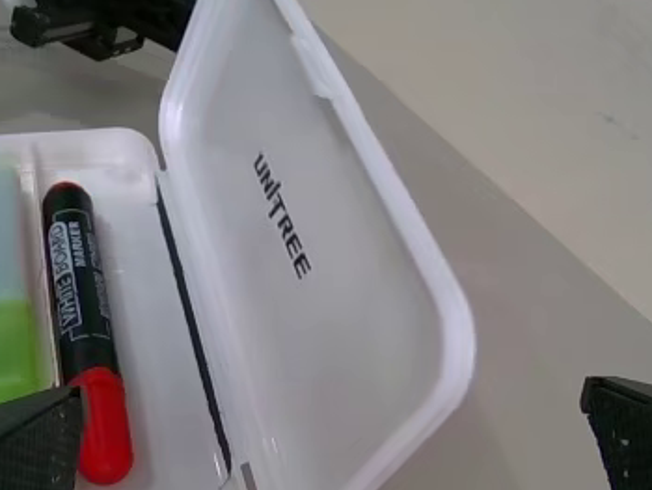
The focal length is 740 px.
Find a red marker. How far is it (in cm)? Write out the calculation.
Position in the image: (79, 325)
Opposite edges: (57, 339), (112, 329)
Size in the image = √((112 - 57)² + (339 - 329)²) = 56 px
True size ≈ 1.9 cm
Depth = focal length × true size / size in the image = 740 × 1.9 / 56 = 25.1 cm
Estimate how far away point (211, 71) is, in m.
0.273
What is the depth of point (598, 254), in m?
0.368
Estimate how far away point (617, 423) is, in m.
0.094
